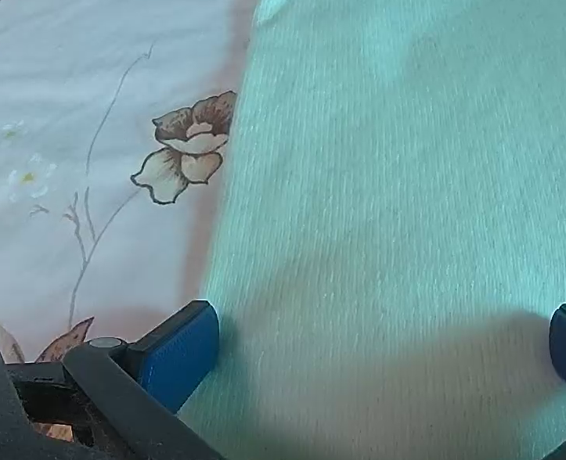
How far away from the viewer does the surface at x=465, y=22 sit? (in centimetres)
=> 23 centimetres.
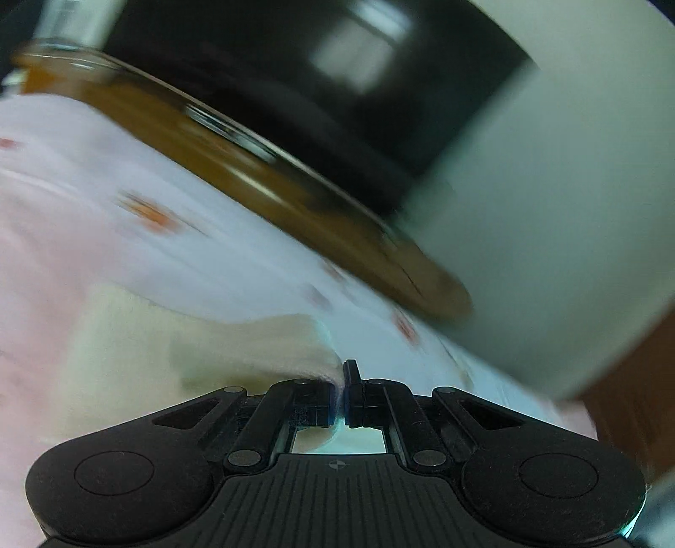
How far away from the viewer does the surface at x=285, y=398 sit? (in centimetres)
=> 9 centimetres.
